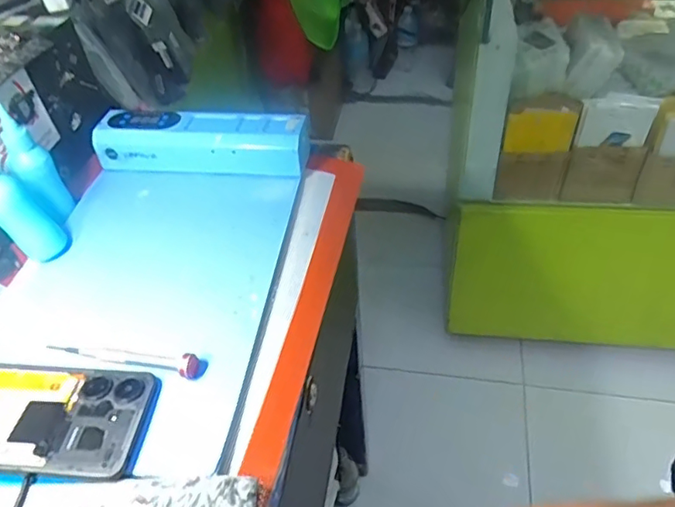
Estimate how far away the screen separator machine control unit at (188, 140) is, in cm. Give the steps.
Edges: (91, 141), (310, 147)
True size across the line of sight ≈ 22.0 cm
Apparent size = √((310 - 91)² + (147 - 141)²) = 219 px
Focal length ≈ 560 px
Distance from the camera = focal length × true size / apparent size = 560 × 22.0 / 219 = 56.3 cm
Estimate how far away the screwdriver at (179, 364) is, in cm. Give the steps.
Edges: (48, 345), (199, 376)
True size across the line of sight ≈ 11.2 cm
Apparent size = √((199 - 48)² + (376 - 345)²) = 154 px
Distance from the camera = focal length × true size / apparent size = 560 × 11.2 / 154 = 40.7 cm
